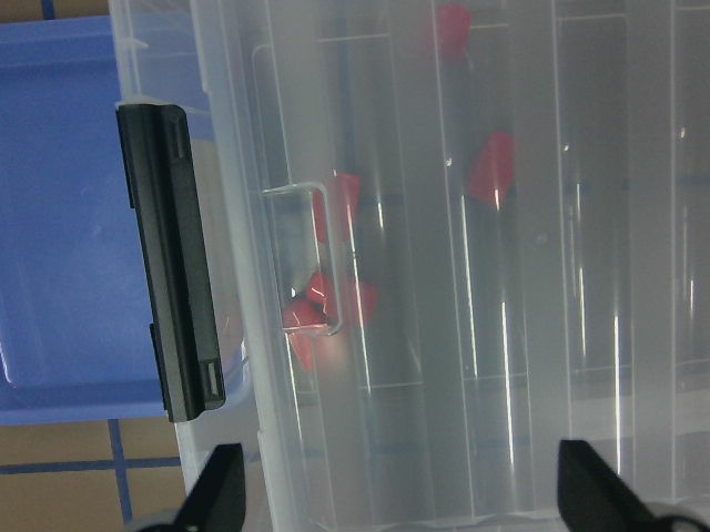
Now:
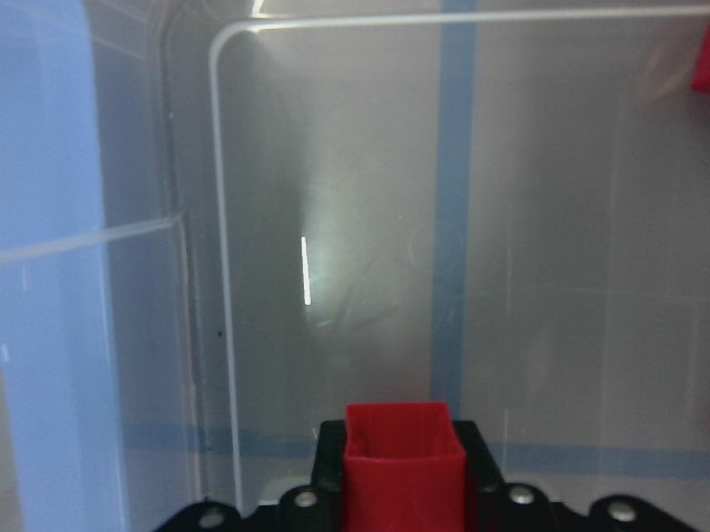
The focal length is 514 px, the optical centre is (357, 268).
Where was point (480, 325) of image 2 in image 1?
[359, 150]
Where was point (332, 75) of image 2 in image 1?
[297, 61]
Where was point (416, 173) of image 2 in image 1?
[330, 95]
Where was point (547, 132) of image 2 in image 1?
[374, 77]
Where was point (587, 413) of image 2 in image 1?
[401, 180]
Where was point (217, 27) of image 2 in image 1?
[254, 46]
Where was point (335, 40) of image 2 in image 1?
[297, 49]
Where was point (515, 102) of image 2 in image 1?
[362, 67]
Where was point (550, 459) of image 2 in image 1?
[390, 200]
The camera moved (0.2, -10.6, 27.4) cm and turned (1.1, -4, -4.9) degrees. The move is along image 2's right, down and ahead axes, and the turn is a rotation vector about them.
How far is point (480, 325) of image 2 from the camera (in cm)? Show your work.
Same point in image 1: (359, 150)
Lens distortion: small
With the camera's turn undone = (359, 150) rotated by (-1.1, 4, 4.9) degrees = (404, 162)
Shift in y = 162 - 325 = -163 px
Pixels from centre = 162 - 268 = -106 px
Depth = (focal length * move down - pixels from centre * move ahead) / shift = (514 * (-10.6) - (-106) * 27.4) / (-163) = (-5448.4 - (-2904.4)) / (-163) = -2544 / (-163) = 15.6 cm
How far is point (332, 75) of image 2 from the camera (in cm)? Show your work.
Same point in image 1: (297, 61)
Lens distortion: small
With the camera's turn undone = (297, 61) rotated by (-1.1, 4, 4.9) degrees = (351, 70)
Shift in x = 351 - 332 = 19 px
Pixels from centre = 351 - 357 = -6 px
Depth = (focal length * move right - pixels from centre * move ahead) / shift = (514 * 0.2 - (-6) * 27.4) / 19 = (102.8 - (-164.4)) / 19 = 267.2 / 19 = 14.1 cm
